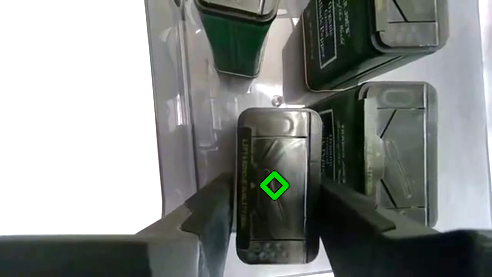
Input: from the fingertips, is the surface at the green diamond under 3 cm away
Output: yep
